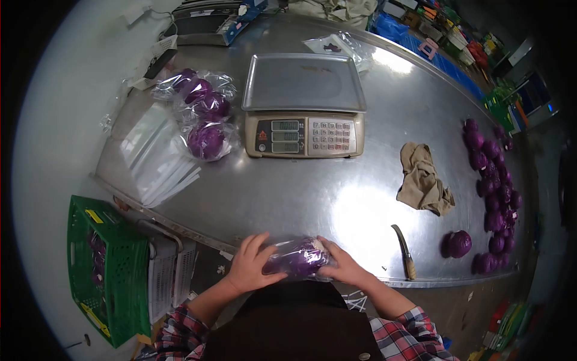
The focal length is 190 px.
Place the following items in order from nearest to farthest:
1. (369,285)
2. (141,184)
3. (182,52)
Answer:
1. (369,285)
2. (141,184)
3. (182,52)

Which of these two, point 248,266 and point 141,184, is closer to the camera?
point 248,266

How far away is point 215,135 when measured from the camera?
0.440 m

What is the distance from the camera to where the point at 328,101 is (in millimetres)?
467

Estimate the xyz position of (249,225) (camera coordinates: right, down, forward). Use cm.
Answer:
(-11.4, 11.6, 49.2)

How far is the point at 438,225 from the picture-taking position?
49.1 centimetres

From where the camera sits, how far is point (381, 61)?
152.3 centimetres

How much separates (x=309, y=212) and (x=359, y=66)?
22.98 inches

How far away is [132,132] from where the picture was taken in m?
0.543

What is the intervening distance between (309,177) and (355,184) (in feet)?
0.453

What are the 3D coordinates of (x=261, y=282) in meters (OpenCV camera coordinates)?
(-0.063, 0.206, 0.342)

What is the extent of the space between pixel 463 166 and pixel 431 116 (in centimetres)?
27.6

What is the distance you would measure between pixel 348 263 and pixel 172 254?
975mm

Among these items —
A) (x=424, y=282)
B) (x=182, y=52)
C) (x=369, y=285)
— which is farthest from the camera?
(x=182, y=52)

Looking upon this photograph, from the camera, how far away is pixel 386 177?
52.5 centimetres

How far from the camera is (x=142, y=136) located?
0.543 metres

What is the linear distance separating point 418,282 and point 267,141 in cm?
64.0

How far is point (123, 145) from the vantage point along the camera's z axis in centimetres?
51.4

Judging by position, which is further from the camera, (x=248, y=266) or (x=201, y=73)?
(x=201, y=73)

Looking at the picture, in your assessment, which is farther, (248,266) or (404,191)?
(404,191)

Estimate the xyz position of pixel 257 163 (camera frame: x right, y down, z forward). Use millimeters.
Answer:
(-98, -58, 530)

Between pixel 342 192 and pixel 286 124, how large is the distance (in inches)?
9.68

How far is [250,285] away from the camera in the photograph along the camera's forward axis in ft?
1.098
